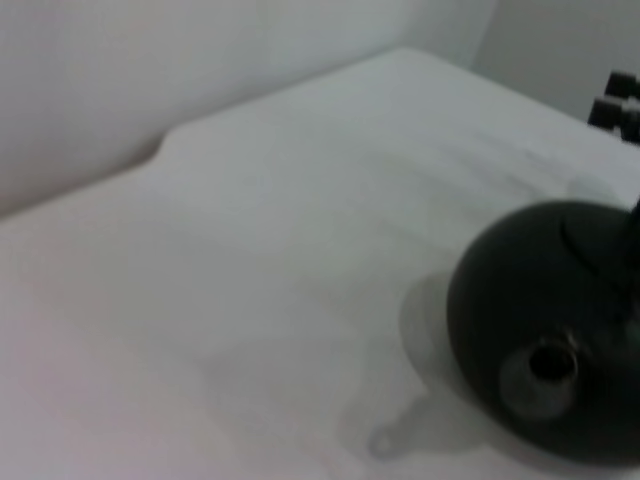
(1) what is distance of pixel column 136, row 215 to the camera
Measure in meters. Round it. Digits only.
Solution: 0.35
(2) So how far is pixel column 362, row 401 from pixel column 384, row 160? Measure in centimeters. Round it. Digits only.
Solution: 23
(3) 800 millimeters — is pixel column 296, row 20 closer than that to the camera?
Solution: Yes.
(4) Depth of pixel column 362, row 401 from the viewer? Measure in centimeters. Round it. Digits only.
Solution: 27
